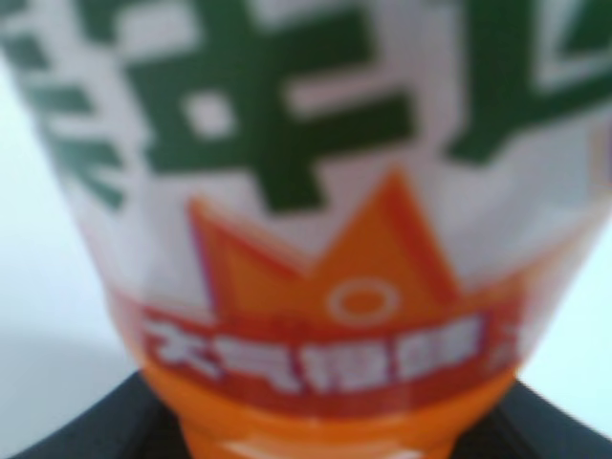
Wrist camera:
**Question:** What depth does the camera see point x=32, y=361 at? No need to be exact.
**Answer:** Approx. 18 cm.

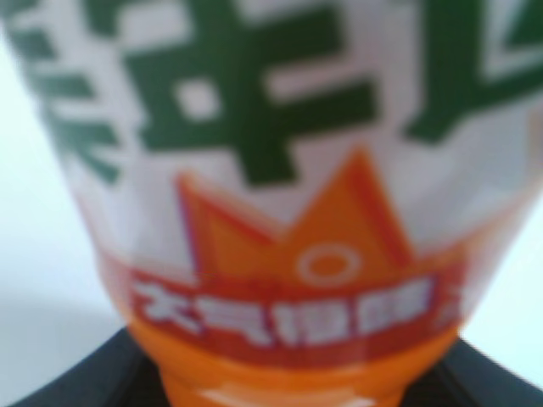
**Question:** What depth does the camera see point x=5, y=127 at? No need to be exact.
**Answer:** Approx. 27 cm.

